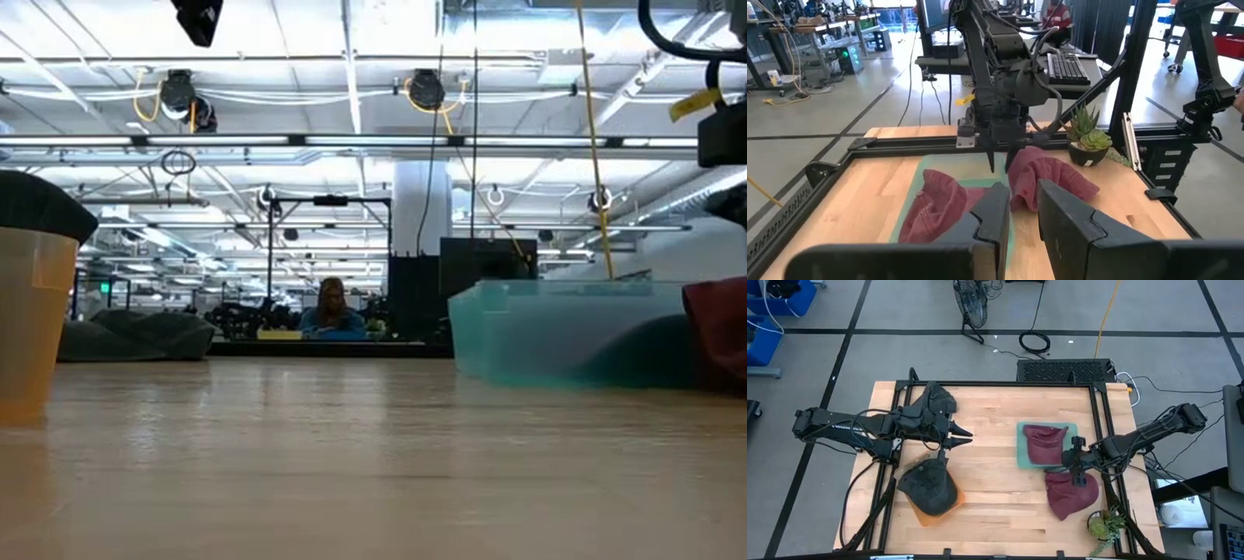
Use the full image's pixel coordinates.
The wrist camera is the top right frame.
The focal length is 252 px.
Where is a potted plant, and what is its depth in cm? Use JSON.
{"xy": [1087, 140], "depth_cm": 61.2}
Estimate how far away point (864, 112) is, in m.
3.05
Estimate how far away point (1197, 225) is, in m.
1.53
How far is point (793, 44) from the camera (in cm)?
367.4
